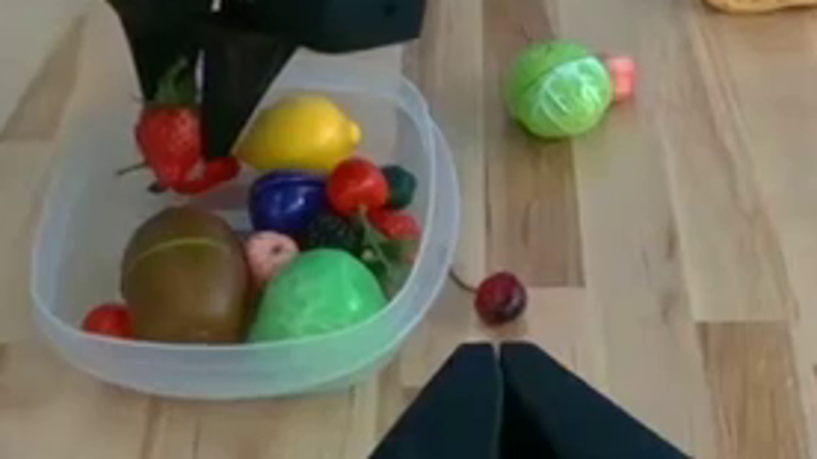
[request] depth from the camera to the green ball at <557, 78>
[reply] roughly 44.9 centimeters
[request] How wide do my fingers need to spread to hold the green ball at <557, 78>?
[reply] roughly 4.9 centimeters
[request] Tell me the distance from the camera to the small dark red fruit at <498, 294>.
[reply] roughly 40.1 centimeters
